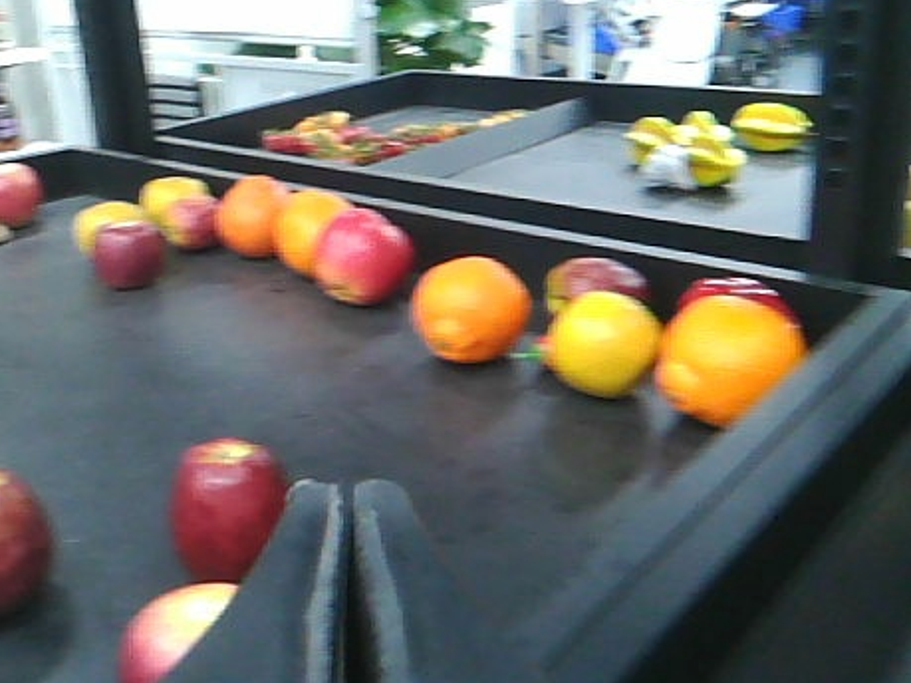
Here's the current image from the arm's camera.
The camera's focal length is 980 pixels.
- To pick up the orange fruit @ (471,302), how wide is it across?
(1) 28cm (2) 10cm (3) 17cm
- 2
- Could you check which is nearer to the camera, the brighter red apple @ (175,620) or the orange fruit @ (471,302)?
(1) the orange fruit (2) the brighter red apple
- 2
